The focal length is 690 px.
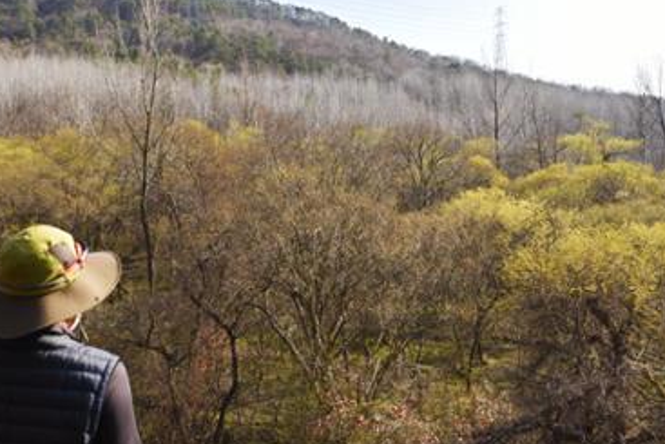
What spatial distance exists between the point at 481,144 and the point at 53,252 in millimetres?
53076

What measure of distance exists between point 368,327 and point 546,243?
550 cm

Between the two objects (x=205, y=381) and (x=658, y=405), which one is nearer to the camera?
(x=658, y=405)

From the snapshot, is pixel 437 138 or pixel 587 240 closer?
pixel 587 240

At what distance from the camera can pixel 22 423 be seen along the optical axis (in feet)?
4.28

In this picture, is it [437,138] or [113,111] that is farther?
[437,138]

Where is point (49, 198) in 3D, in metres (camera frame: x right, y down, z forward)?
(-10.21, -0.85, 24.36)

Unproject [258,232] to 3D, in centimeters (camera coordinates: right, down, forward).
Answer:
(-187, 27, 1709)

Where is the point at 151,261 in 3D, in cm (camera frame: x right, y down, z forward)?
(-506, 111, 1895)

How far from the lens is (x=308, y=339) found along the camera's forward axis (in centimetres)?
1758

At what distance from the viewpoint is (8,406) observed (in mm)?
1316

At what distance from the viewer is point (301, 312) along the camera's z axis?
17.4 metres

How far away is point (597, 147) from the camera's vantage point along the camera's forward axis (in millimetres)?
49299

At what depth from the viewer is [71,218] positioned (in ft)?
77.2

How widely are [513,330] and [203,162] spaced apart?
12.7m

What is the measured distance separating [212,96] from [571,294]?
55.6m

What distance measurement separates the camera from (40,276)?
1438 mm

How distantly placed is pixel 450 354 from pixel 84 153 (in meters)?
18.5

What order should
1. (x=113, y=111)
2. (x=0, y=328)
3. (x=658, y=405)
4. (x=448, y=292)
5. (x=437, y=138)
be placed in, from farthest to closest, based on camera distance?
(x=437, y=138) > (x=113, y=111) > (x=448, y=292) > (x=658, y=405) > (x=0, y=328)

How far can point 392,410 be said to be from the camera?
16205mm

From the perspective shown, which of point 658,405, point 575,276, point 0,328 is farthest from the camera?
point 575,276

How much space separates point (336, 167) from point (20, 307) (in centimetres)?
2338

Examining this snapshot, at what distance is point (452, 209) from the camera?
24807mm
